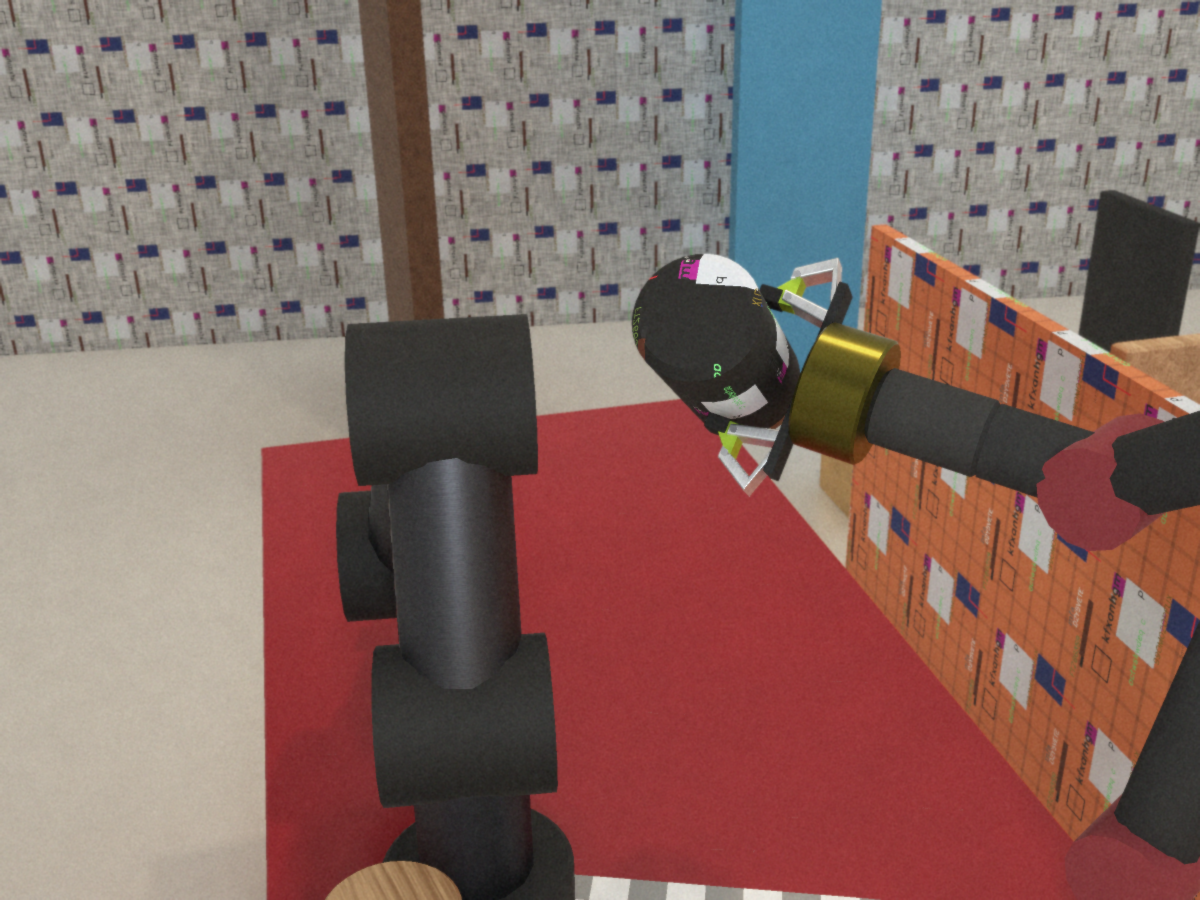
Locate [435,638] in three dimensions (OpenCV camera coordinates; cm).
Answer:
(-9.8, 11.2, 74.2)

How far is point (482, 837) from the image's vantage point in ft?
2.561

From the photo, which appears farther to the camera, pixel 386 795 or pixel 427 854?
pixel 427 854

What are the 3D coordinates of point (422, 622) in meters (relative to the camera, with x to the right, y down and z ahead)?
(-0.106, 0.103, 0.744)

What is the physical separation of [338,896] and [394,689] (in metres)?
0.120

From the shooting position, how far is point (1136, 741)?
1.188 m

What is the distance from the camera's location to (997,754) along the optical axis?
0.980 m

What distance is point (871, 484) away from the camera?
5.579ft

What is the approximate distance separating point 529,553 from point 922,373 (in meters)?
0.559

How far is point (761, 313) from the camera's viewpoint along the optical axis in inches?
27.59

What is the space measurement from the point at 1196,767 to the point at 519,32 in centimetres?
306.0

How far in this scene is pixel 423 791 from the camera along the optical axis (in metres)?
0.749

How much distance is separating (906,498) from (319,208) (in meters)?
2.333

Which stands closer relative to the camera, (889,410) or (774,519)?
(889,410)

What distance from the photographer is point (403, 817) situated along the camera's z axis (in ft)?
3.044

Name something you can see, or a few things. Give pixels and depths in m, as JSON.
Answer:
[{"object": "jar", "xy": [716, 341], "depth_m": 0.699}]

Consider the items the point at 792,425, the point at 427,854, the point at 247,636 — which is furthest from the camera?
the point at 247,636

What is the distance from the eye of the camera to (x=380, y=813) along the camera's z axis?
93.2cm
